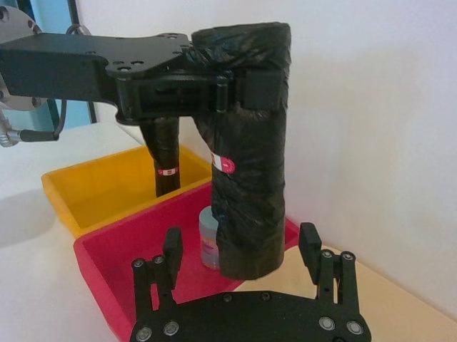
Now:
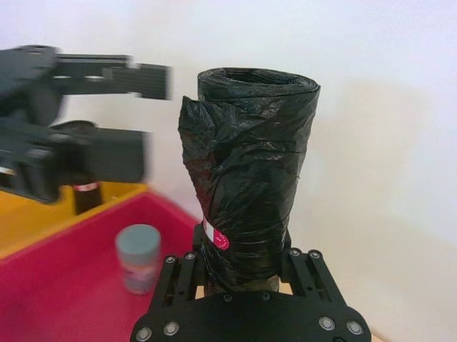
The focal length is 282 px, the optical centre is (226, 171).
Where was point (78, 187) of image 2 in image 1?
[162, 172]
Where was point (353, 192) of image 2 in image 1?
[440, 174]
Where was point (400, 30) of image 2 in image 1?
out of view
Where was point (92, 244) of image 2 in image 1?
[173, 221]
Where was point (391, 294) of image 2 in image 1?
out of view
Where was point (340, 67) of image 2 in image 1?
[432, 46]
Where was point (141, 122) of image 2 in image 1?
hidden
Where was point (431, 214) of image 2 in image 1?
out of view
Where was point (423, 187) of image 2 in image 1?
out of view
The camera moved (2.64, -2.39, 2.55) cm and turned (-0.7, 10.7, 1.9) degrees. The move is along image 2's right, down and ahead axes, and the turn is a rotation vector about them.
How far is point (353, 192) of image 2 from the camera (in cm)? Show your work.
In image 1: (440, 174)
Lens distortion: small
With the camera's turn undone = (440, 174) rotated by (0.7, -10.7, -1.9) degrees = (367, 165)
Shift in y = 165 - 192 = -27 px
Pixels from centre = 165 - 171 = -6 px
Depth = (focal length * move down - pixels from centre * move ahead) / shift = (282 * (-2.39) - (-6) * 2.55) / (-27) = (-673.98 - (-15.3)) / (-27) = -658.68 / (-27) = 24.4 cm
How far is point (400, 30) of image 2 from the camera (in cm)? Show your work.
In image 1: out of view, so can't triangulate
Depth ~ 18.5 cm
